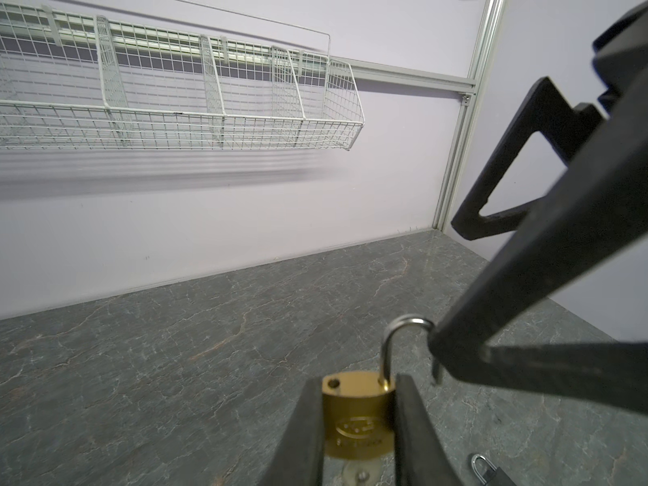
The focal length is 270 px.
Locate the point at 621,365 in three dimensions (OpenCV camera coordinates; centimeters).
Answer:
(6.6, 2.6, 5.4)

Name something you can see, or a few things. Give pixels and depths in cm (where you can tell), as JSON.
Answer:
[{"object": "brass padlock", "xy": [357, 416], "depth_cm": 7.7}, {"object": "silvery key", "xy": [357, 469]}]

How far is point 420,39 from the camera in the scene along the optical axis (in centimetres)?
59.3

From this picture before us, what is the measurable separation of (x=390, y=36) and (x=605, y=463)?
0.74 metres

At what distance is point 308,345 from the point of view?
0.45m

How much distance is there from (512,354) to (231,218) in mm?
594

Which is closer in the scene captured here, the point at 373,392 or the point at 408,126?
the point at 373,392

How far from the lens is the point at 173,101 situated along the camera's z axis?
46.7cm

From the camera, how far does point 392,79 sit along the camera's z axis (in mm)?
581

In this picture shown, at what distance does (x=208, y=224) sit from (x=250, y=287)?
0.15 m

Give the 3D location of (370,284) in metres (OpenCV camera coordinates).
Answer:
(0.103, 0.083, 0.585)

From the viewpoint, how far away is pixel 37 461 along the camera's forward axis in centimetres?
32.0

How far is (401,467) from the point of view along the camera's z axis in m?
0.06

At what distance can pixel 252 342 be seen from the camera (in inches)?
17.69

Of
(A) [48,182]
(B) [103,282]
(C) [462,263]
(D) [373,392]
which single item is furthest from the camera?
(C) [462,263]

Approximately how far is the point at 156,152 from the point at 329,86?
338 millimetres

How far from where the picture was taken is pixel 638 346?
0.06m

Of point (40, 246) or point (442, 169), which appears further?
point (442, 169)
